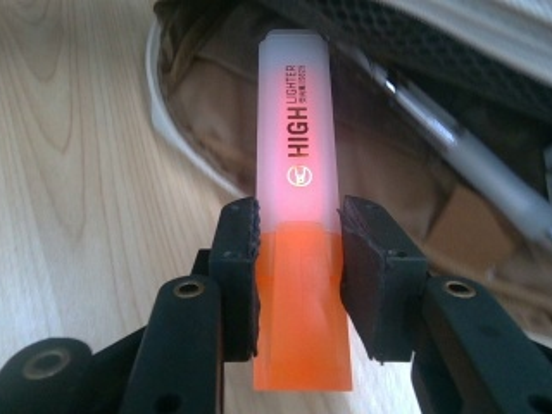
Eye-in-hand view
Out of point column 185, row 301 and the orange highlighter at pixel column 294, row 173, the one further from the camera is the orange highlighter at pixel column 294, row 173.
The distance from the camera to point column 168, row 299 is 63 millimetres.
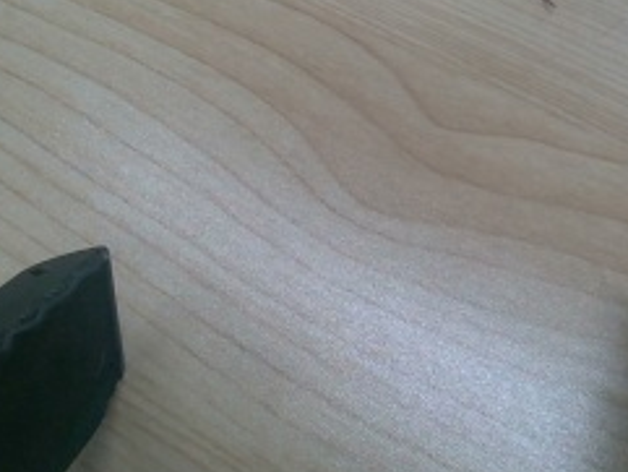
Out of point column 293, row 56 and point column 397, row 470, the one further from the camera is point column 293, row 56.
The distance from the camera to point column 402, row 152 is 116 millimetres.
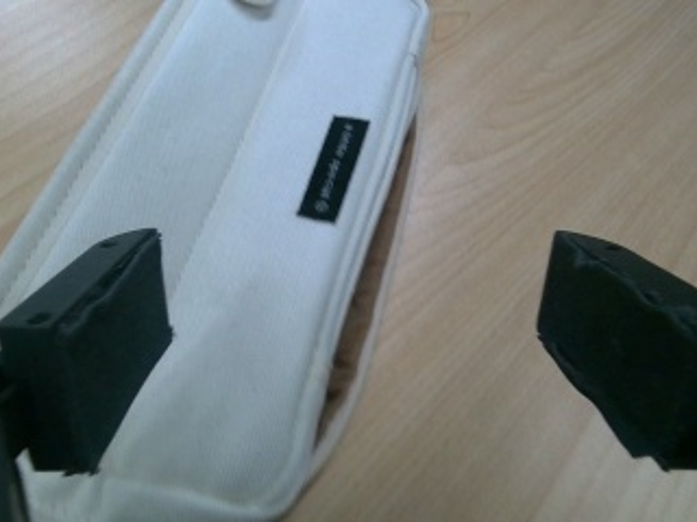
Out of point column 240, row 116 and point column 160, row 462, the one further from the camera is point column 240, row 116.
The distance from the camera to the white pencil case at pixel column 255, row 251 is 173 millimetres.
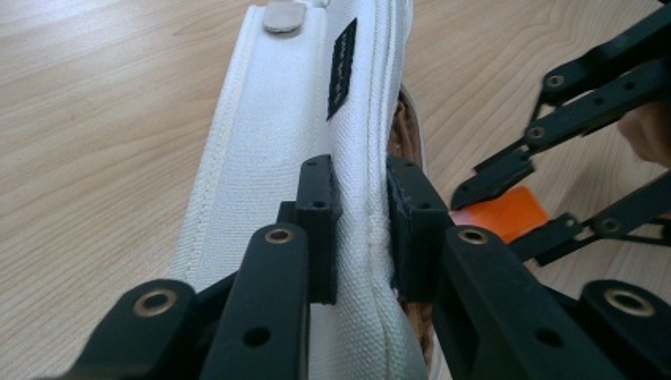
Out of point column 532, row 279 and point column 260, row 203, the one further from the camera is point column 260, row 203.
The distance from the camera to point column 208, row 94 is 207 millimetres.
